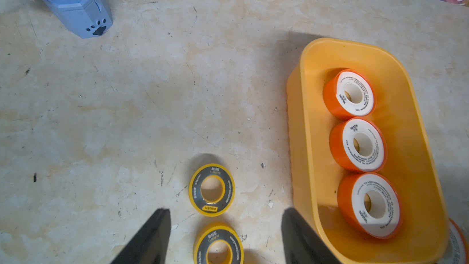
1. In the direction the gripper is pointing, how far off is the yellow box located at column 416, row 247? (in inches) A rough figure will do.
approximately 2 inches
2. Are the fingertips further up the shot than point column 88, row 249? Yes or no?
yes
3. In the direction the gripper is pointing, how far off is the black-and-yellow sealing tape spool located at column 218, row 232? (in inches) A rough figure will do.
approximately 3 inches
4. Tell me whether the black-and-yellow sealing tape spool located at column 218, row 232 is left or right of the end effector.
left
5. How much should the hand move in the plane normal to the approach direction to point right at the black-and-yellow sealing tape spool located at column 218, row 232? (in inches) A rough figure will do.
left 1 inch, then down 5 inches
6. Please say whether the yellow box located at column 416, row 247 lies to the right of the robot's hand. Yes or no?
yes
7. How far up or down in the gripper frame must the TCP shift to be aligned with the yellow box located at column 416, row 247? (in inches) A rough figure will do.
down 5 inches
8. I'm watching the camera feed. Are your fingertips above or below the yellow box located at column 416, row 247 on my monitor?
above
